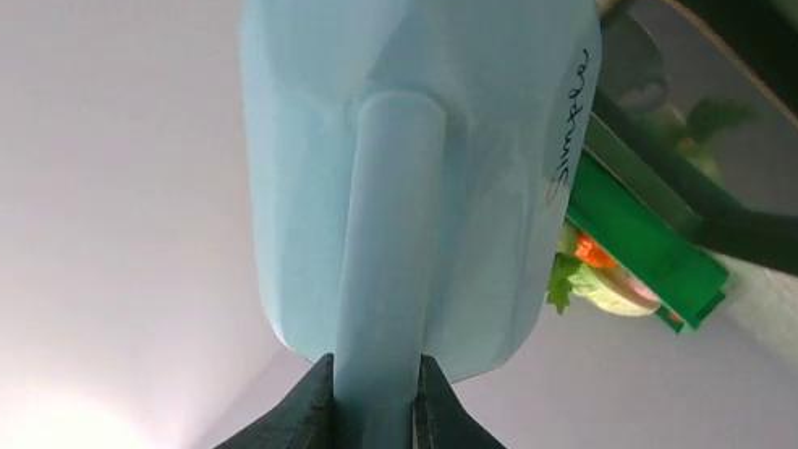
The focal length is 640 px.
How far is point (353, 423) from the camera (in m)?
0.116
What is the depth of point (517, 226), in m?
0.129
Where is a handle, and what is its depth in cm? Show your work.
Position in the image: (400, 124)
Endpoints: (343, 277), (428, 286)
Apparent size = sqrt((428 - 343)^2 + (286 - 277)^2) = 85 px
Physical size: about 1.5 cm
Distance from the camera = focal length * physical size / apparent size = 640 * 1.5 / 85 = 11.3 cm
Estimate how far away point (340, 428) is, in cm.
11.9
